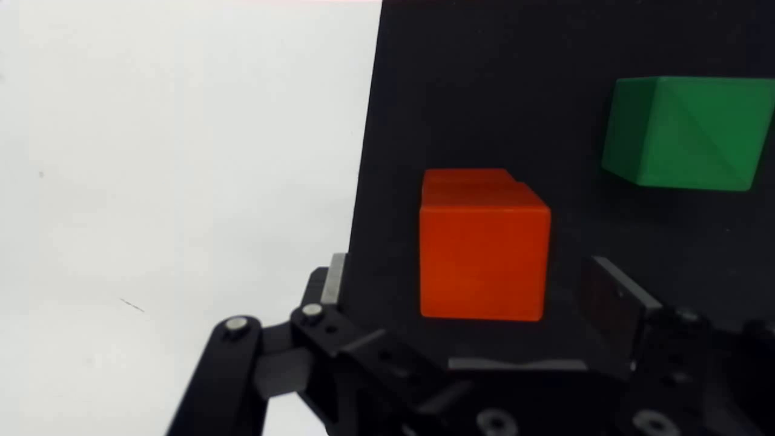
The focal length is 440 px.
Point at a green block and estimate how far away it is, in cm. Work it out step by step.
Pixel: (689, 132)
Endpoints: (685, 188), (691, 77)
Span in pixels = sqrt((691 - 685)**2 + (188 - 77)**2) = 111 px
Actual span ~ 5.0 cm
Distance = focal length * actual span / span in pixels = 440 * 5.0 / 111 = 19.8 cm
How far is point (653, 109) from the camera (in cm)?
20.0
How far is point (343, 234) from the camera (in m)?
0.304
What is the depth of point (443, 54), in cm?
25.7
